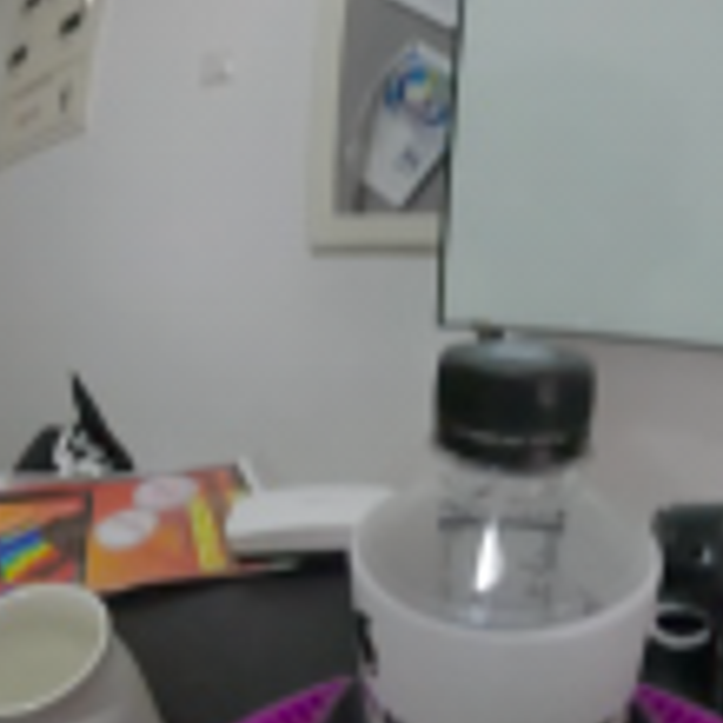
Operator: Of the spot at pixel (281, 76) and the spot at pixel (487, 600), is the latter farther from the camera?
Robot: No.
Operator: What is the distance between the spot at pixel (487, 600) and the spot at pixel (328, 361), measured point to point (m)? Leave out the unit.
Robot: 1.17
Operator: camera to the spot at pixel (195, 222) distance pls
Answer in m. Leave out the unit.
Robot: 1.29
Operator: Which one is less deep in the scene, the spot at pixel (706, 341) or the spot at pixel (116, 301)?
Robot: spot at pixel (706, 341)
Operator: Where along the depth axis is the spot at pixel (169, 222), counting from the camera (m)? Leave out the unit.
Robot: 1.31
Operator: Calculate the distance from the spot at pixel (706, 341) to the spot at pixel (169, 222). Answer in m. Leave out the unit.
Robot: 1.17
Operator: Tell me the distance between the camera and the spot at pixel (328, 361). Answer in m. Leave out the unit.
Robot: 1.25
Operator: How far apart are the spot at pixel (116, 301) and the spot at pixel (195, 222) in real space, point to point (m)? Leave out the unit.
Robot: 0.31
